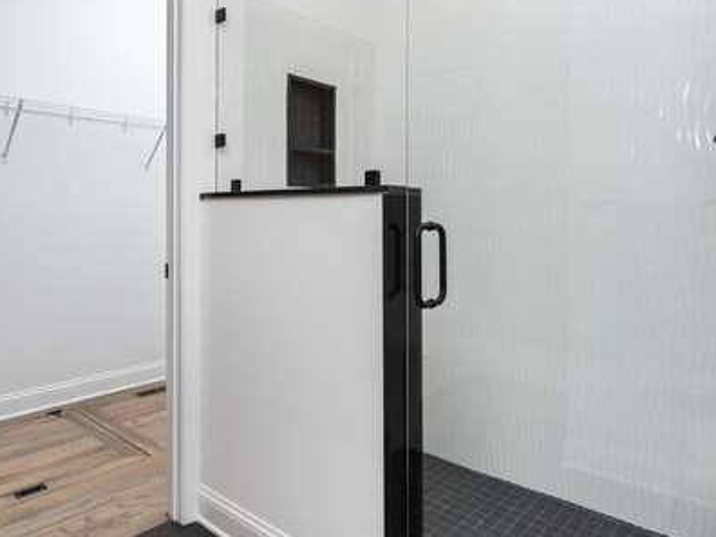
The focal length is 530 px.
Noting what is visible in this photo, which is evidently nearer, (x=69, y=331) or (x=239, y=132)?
(x=239, y=132)

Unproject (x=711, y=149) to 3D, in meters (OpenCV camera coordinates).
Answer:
(0.76, -0.26, 1.07)

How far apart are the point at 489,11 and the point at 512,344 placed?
36.6 inches

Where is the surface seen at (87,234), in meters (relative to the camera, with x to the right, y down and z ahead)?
(-1.67, -0.22, 3.36)

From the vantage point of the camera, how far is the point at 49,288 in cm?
321

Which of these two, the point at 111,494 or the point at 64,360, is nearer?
the point at 111,494

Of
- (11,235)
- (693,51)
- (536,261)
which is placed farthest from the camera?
(11,235)

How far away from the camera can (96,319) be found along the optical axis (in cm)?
341

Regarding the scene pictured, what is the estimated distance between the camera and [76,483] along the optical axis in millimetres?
2378

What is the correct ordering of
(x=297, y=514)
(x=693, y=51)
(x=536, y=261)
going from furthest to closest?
(x=297, y=514) → (x=536, y=261) → (x=693, y=51)

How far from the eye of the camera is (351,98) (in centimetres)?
177

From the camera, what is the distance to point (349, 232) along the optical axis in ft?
5.04

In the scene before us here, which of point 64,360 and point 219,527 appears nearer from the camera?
point 219,527

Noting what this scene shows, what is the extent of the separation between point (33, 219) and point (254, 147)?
6.17 feet

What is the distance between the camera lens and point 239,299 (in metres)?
1.94

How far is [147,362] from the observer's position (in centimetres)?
365

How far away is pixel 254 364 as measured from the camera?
6.18 ft

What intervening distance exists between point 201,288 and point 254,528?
0.88 m

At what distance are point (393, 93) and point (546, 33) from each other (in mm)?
502

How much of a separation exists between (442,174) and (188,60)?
114 centimetres

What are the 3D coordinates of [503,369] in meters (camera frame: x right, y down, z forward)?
(0.42, 0.29, 1.50)

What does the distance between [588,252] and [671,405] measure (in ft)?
1.38

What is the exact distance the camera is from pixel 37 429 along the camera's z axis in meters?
2.95
